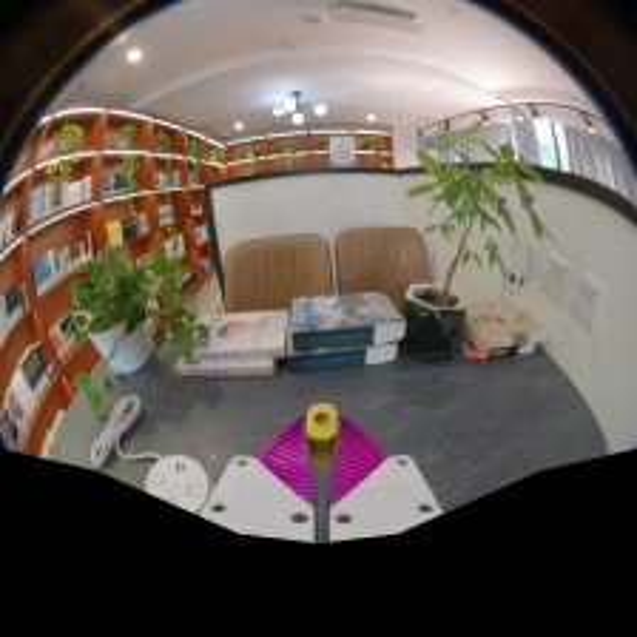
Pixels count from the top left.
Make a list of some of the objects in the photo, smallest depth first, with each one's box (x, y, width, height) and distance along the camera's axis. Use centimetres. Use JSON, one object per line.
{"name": "white round power strip", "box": [145, 455, 63, 57], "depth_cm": 22.5}
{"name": "green potted plant", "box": [404, 122, 145, 236], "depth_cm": 34.7}
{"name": "green potted plant", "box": [68, 245, 140, 170], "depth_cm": 40.0}
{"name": "black plant pot", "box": [401, 284, 65, 77], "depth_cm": 42.3}
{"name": "book", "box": [290, 293, 117, 57], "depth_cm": 44.2}
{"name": "book", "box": [464, 304, 82, 51], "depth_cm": 44.3}
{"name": "book", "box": [173, 355, 103, 20], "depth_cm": 44.5}
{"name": "white plant pot", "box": [88, 321, 66, 54], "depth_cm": 44.7}
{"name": "book", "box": [287, 338, 111, 35], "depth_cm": 45.5}
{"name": "book", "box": [193, 310, 94, 51], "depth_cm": 48.2}
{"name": "brown leather chair", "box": [225, 233, 111, 80], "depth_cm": 90.6}
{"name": "brown leather chair", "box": [336, 228, 93, 79], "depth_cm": 99.5}
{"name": "book", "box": [119, 216, 17, 26], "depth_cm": 163.3}
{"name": "green potted plant", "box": [361, 136, 20, 20], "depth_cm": 376.3}

